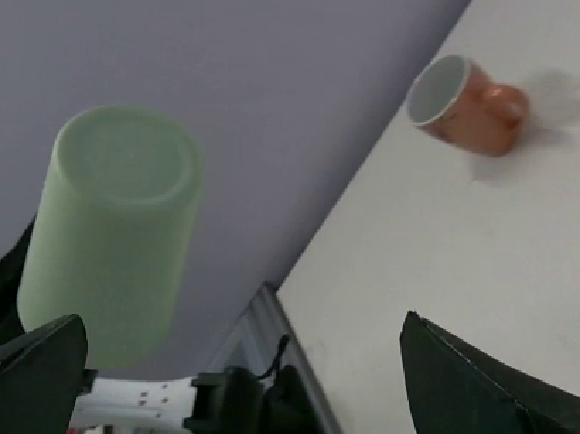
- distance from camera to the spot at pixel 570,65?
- 58cm.
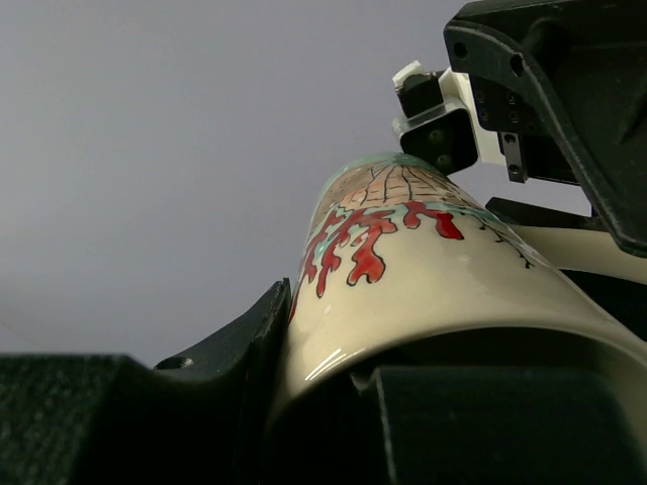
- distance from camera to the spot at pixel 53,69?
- 55cm.
